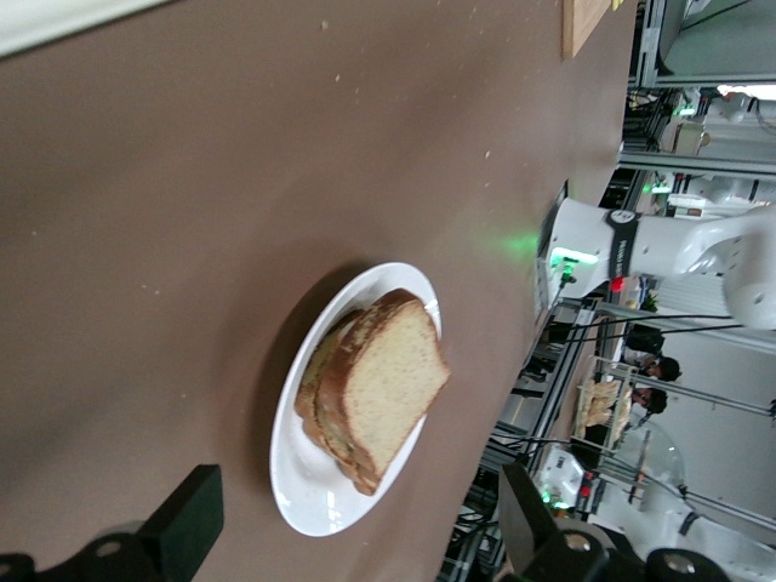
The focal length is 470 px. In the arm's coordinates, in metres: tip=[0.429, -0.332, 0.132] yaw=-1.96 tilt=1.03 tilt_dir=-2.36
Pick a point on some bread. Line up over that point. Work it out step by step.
Bread: pixel (381, 376)
Spot straight below the gripper: (137, 361)
Offset right in the image: about 0.133 m
Offset up in the image: about -0.066 m
Image right, in the arm's axes = (cos(yaw), sin(yaw)) = (cos(-1.96), sin(-1.96)) = (-0.379, -0.925)
Image up, in the arm's axes = (-sin(yaw), cos(yaw)) = (0.925, -0.379)
Move = offset right * image right + offset up * image up = 0.133 * (-0.379, -0.925) + (-0.066) * (0.925, -0.379) = (-0.111, -0.098) m
New position = tip + move = (0.429, -0.332) + (-0.111, -0.098) = (0.318, -0.430) m
Distance to move = sqrt((-0.111)^2 + (-0.098)^2) = 0.148 m
Lined up before moving (within 0.02 m)? 0.148 >= 0.02, so no
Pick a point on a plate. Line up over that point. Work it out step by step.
Plate: pixel (319, 502)
Spot straight below the gripper: (137, 361)
Offset right in the image: about 0.095 m
Offset up in the image: about -0.176 m
Image right, in the arm's axes = (cos(yaw), sin(yaw)) = (cos(-1.96), sin(-1.96)) = (-0.379, -0.925)
Image up, in the arm's axes = (-sin(yaw), cos(yaw)) = (0.925, -0.379)
Move = offset right * image right + offset up * image up = 0.095 * (-0.379, -0.925) + (-0.176) * (0.925, -0.379) = (-0.199, -0.021) m
New position = tip + move = (0.429, -0.332) + (-0.199, -0.021) = (0.230, -0.353) m
Distance to move = sqrt((-0.199)^2 + (-0.021)^2) = 0.200 m
Lined up before moving (within 0.02 m)? 0.200 >= 0.02, so no
